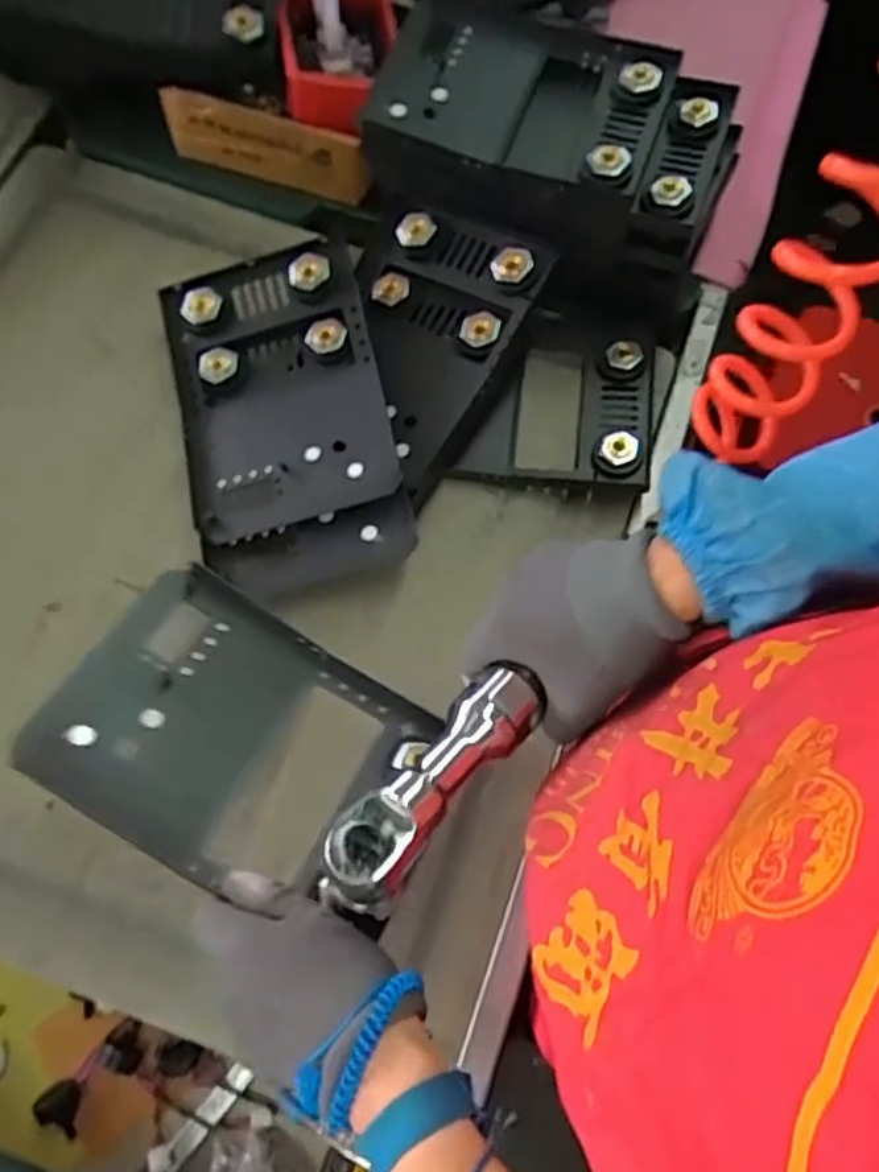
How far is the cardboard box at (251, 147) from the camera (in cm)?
71.9
